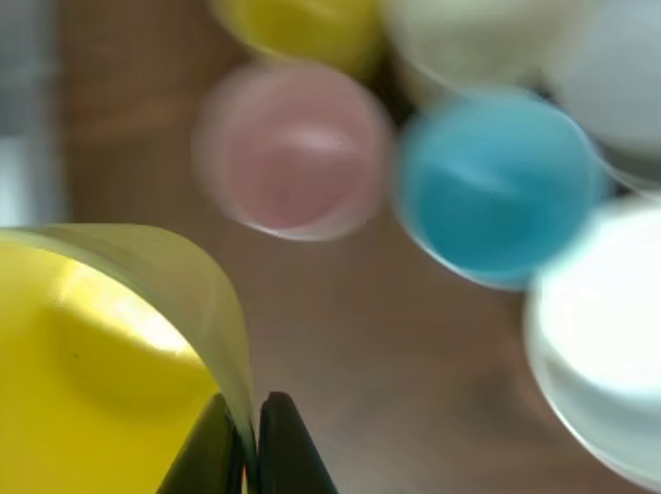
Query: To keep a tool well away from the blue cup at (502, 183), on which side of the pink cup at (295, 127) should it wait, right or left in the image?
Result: left
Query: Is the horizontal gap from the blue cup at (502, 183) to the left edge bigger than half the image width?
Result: yes
